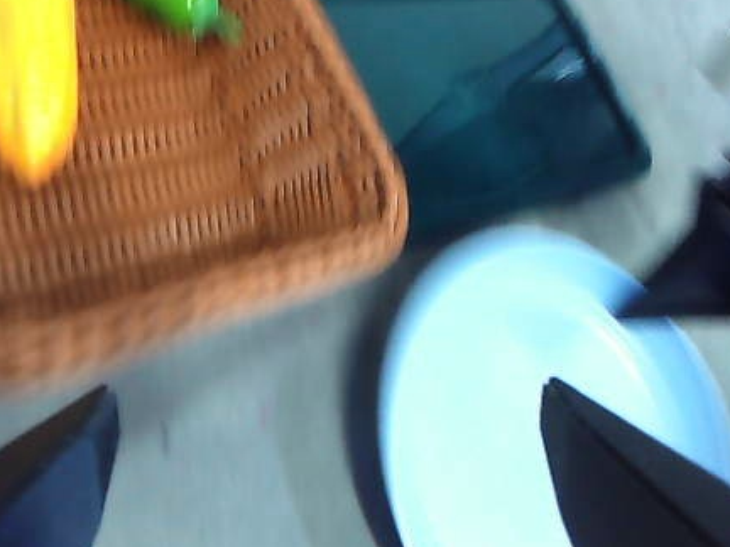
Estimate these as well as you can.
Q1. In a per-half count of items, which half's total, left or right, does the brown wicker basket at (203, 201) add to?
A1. left

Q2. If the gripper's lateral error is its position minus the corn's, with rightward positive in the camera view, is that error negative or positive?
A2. positive

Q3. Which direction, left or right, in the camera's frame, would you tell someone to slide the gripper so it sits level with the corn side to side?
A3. left

